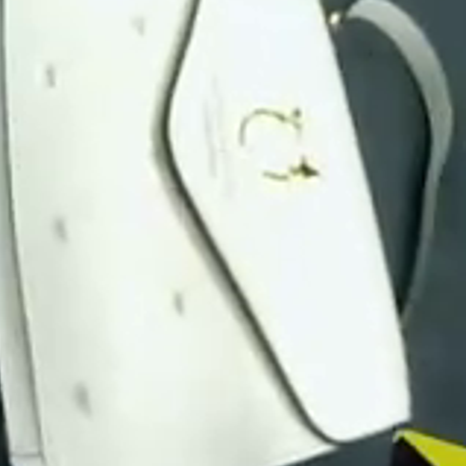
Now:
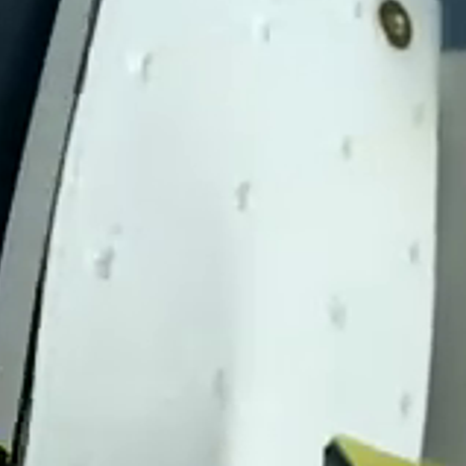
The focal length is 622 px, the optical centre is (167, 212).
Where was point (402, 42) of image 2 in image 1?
moved
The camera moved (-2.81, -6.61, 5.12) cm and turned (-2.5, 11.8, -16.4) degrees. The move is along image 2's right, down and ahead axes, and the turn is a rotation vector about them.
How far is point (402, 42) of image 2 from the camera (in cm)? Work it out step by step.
In image 1: it moved, so can't triangulate
Depth by eye ≈ 19.3 cm
